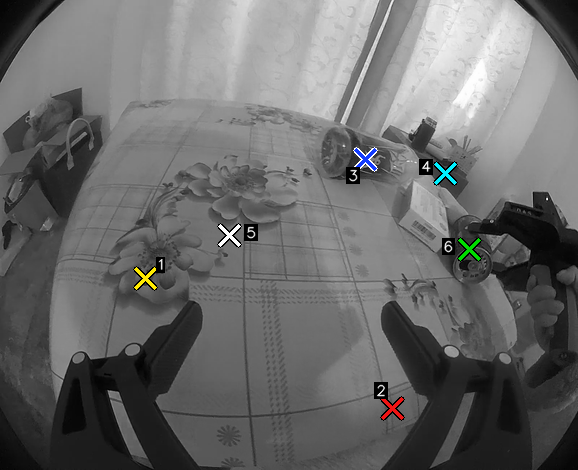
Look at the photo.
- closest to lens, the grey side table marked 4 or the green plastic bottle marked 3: green plastic bottle
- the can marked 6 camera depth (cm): 20
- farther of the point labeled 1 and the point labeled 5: point labeled 5
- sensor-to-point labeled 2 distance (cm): 11
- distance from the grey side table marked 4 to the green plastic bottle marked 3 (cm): 99
